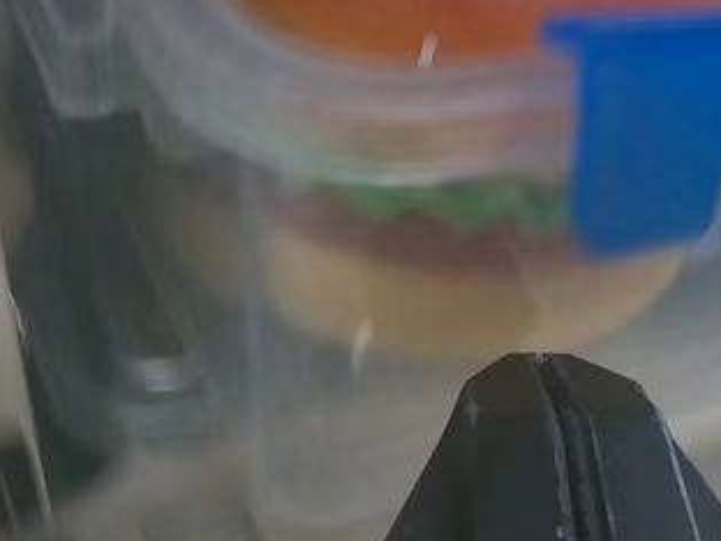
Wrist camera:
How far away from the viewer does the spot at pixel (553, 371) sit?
about 8.3 centimeters
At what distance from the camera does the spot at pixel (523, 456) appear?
about 7.1 centimeters
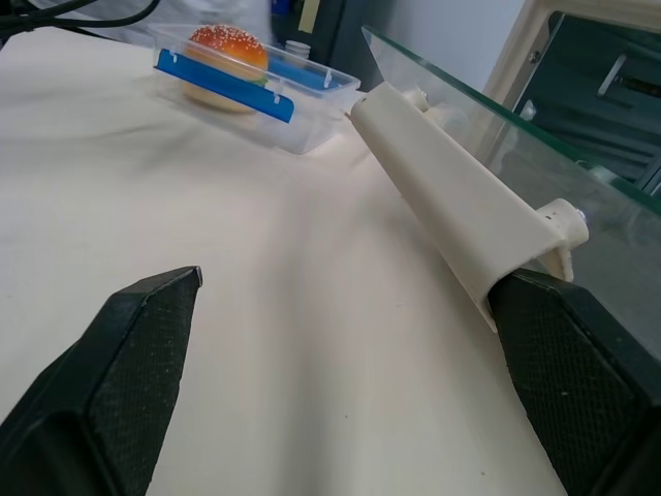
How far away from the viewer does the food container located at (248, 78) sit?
about 37.0 centimeters
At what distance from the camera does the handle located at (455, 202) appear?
about 11.3 centimeters
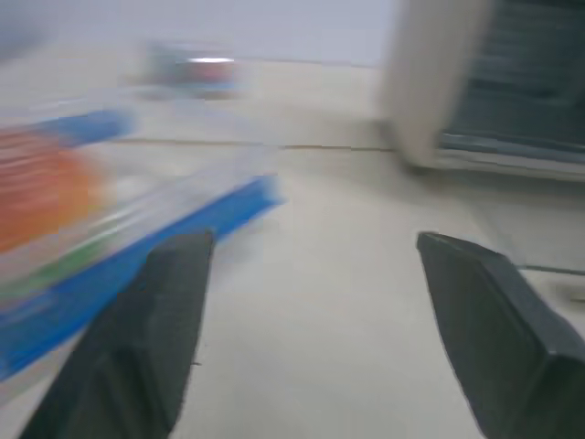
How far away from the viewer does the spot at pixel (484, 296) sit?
about 6.9 centimeters
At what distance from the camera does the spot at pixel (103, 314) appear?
about 6.3 centimeters
